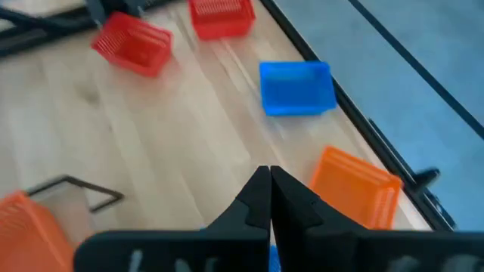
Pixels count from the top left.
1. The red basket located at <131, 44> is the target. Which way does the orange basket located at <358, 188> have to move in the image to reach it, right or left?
left
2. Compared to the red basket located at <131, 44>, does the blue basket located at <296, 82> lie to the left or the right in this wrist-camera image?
right
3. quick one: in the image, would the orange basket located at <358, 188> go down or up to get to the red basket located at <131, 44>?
up
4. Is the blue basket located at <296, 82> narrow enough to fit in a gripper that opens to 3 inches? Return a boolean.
false
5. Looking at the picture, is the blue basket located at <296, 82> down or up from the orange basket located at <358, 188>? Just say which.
up
